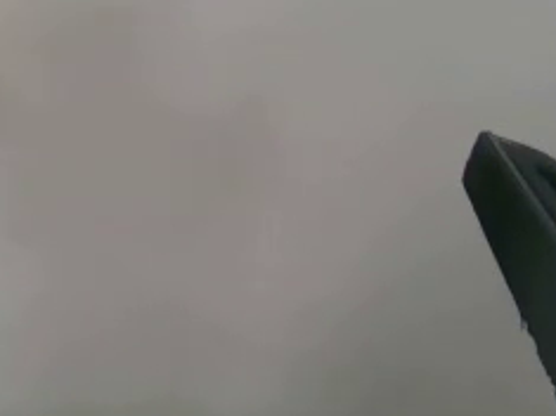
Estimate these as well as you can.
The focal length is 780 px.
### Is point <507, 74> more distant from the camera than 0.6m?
no

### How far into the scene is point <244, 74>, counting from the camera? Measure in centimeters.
The camera is 30.2cm from point <244, 74>.

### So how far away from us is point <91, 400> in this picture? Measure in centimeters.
That's 44.0cm.

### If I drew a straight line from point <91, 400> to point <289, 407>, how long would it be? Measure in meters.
Roughly 0.119m in a straight line.

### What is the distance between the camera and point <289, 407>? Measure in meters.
I'd say 0.466m.

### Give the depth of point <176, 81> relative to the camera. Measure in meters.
0.299m or so.

